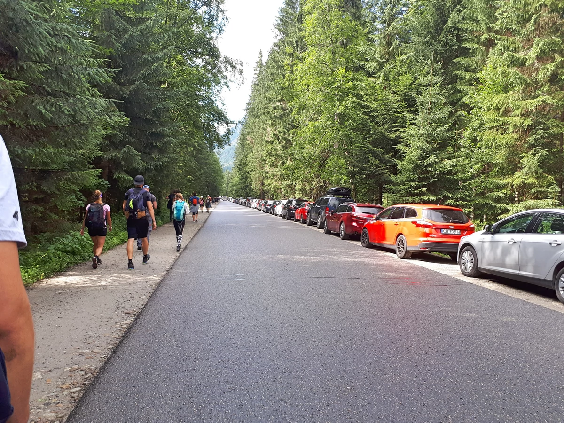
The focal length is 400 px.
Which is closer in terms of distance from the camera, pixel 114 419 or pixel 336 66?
pixel 114 419

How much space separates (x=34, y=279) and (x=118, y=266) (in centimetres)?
204

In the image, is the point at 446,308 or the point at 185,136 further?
the point at 185,136

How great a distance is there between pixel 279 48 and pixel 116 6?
33081 mm

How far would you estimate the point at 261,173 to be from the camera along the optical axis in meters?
58.6

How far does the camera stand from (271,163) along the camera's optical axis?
5153 cm

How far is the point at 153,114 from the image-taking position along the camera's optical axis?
1681 centimetres

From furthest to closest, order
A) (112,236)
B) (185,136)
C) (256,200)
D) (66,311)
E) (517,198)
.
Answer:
(256,200) > (185,136) > (517,198) > (112,236) > (66,311)

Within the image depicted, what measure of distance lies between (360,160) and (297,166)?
504 inches

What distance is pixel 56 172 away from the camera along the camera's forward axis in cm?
841

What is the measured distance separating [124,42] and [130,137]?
3644mm

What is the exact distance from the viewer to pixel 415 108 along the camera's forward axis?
66.6 ft

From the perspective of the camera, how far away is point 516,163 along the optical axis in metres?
16.9

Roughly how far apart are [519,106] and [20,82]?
55.8 ft

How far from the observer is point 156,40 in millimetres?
16359

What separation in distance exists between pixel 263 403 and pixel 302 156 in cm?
3027

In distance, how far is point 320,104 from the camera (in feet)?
92.9

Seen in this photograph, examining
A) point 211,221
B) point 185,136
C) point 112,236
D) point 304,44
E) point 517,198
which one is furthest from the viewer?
point 304,44

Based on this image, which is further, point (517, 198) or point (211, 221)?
point (211, 221)

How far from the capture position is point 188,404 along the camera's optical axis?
2.90 metres

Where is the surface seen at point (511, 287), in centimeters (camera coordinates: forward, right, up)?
(787, 454, -151)

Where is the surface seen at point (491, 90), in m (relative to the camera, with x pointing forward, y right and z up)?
(18.52, 9.77, 5.61)

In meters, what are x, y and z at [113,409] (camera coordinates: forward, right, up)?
(2.82, -1.19, -1.40)
